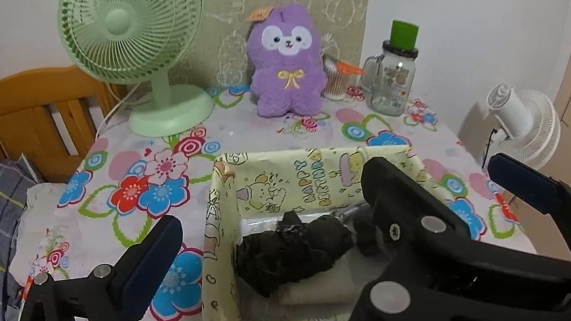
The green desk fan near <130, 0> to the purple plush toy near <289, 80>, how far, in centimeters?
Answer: 28.3
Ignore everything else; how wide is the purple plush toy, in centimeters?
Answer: 12.0
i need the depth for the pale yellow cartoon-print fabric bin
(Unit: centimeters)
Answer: 23.7
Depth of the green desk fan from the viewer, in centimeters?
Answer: 22.9
